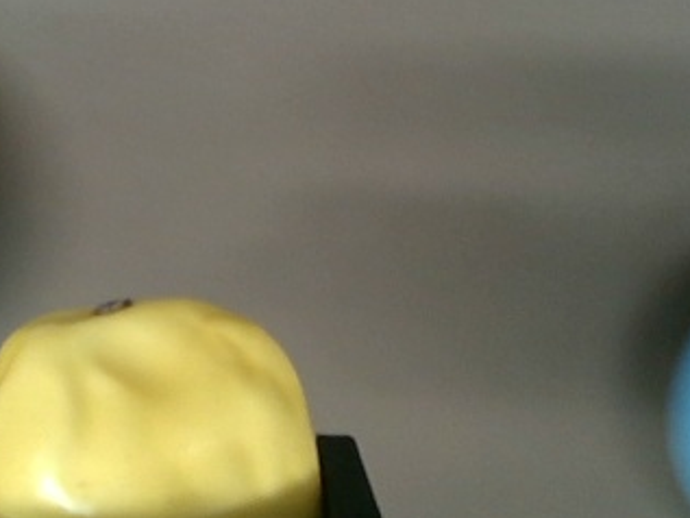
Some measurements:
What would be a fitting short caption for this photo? Glossy yellow object on a grey surface
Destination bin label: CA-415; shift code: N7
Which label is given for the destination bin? The destination bin is labelled CA-415.
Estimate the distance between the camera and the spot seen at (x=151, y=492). around 12.2 cm
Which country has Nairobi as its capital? Kenya
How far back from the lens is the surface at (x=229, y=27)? around 34.6 cm
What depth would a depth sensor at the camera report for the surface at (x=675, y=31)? around 34.5 cm
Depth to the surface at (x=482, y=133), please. around 36.3 cm
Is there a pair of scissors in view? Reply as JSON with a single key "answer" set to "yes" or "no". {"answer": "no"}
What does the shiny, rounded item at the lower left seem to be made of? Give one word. Plastic
